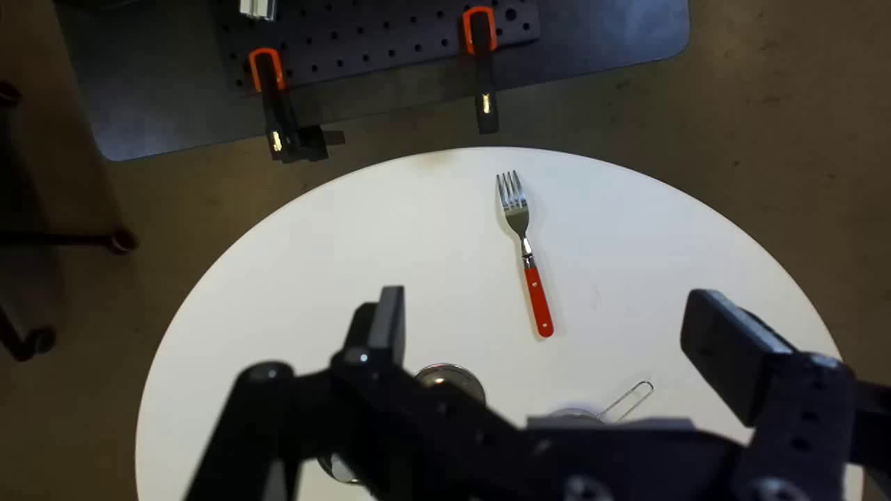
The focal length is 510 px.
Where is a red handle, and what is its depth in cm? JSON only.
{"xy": [537, 291], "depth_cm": 57.2}
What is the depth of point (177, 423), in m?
0.648
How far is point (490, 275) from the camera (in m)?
0.584
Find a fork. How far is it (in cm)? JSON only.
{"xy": [515, 206], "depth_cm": 55.1}
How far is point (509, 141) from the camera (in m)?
1.296
